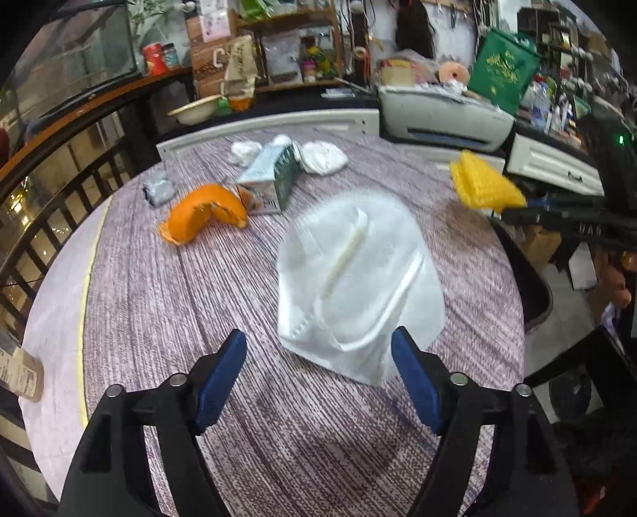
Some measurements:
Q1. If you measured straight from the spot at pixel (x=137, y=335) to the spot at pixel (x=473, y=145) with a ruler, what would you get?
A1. Straight line: 877 millimetres.

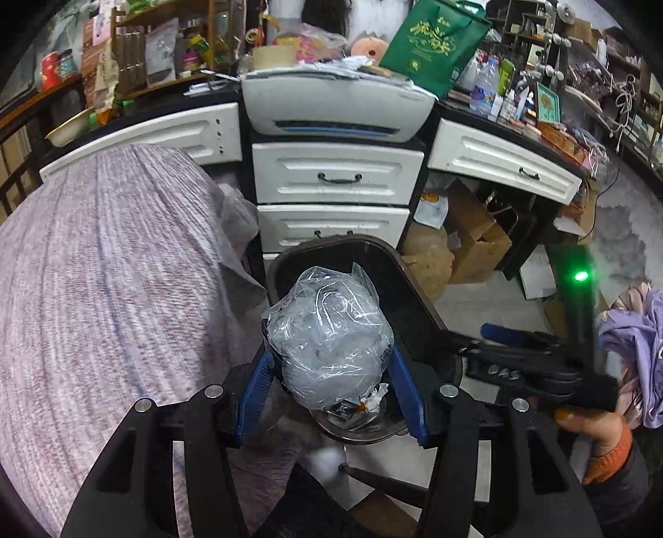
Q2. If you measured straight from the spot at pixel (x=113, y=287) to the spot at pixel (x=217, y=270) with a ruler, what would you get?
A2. Straight line: 83 millimetres.

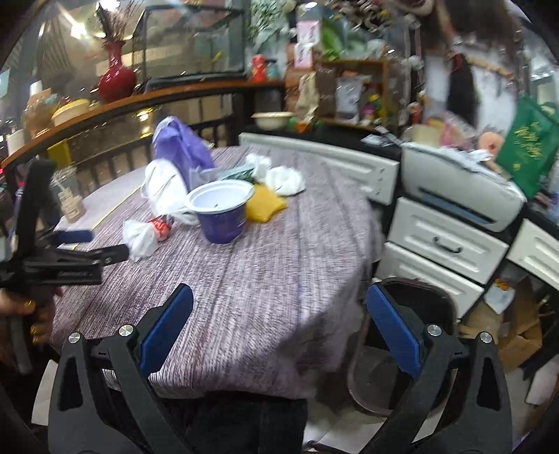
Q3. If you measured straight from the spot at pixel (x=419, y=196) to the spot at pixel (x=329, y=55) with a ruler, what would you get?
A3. Straight line: 695 millimetres.

